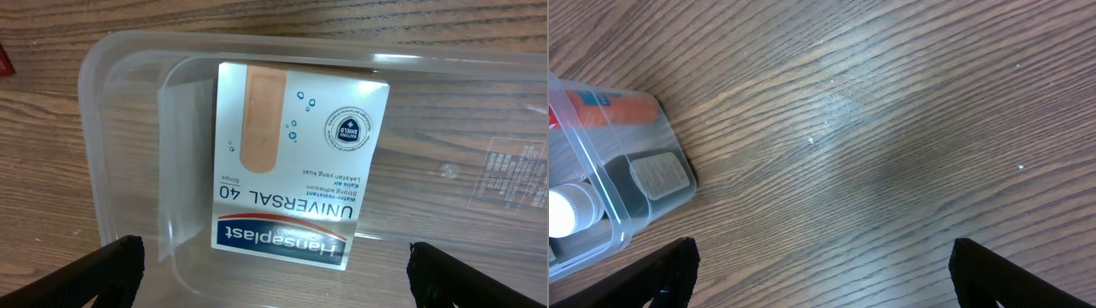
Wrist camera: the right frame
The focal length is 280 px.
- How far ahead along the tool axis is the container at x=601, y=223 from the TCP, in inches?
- 2.8 inches.
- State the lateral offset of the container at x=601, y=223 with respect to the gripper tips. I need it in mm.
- 145 millimeters left, roughly.
